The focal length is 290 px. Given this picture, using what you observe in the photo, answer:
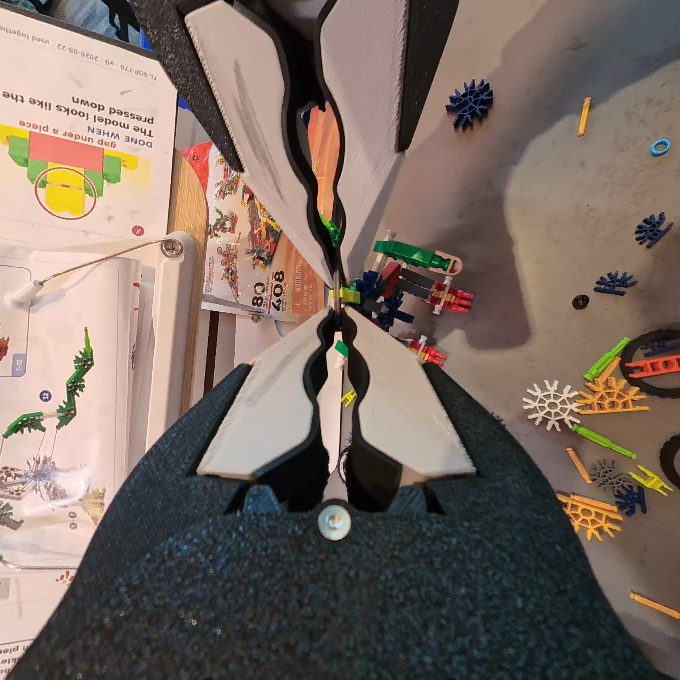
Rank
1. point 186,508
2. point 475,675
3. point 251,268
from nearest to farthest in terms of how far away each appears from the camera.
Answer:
point 475,675, point 186,508, point 251,268

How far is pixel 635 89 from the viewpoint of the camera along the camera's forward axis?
0.20 metres

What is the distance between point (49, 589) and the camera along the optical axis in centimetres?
17.8

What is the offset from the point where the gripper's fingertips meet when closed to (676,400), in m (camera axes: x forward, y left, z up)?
(0.037, -0.223, -0.056)

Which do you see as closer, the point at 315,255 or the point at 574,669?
the point at 574,669

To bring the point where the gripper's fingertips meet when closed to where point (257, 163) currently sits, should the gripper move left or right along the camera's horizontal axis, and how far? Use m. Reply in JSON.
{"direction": "left", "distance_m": 0.030}

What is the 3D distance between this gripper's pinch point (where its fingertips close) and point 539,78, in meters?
0.26

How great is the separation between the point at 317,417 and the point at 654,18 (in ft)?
1.15

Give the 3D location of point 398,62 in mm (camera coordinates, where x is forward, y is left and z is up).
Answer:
(83, -17, 81)

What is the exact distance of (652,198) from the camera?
196 millimetres

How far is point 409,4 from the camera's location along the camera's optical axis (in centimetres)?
7.6

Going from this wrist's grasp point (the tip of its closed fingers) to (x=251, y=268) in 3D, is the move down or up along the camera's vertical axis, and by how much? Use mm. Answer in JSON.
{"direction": "up", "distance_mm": 79}

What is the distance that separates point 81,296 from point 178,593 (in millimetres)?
184

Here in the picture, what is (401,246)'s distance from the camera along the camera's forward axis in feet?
0.55

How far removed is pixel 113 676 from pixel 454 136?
34.7 cm

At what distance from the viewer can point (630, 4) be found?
20.4 cm

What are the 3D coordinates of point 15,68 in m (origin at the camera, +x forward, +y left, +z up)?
(0.157, 0.179, 0.149)

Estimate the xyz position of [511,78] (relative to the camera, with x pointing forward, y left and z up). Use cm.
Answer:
(23.9, -14.4, 21.9)

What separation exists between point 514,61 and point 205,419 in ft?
1.16

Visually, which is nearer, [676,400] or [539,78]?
[676,400]

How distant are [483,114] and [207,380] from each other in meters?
0.45

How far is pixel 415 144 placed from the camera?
0.913ft

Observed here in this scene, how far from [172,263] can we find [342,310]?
0.11m

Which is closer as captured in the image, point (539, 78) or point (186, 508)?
point (186, 508)

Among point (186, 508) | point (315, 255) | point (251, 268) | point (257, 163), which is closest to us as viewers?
point (186, 508)

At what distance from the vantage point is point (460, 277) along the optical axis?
256mm

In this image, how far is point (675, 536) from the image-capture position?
188 mm
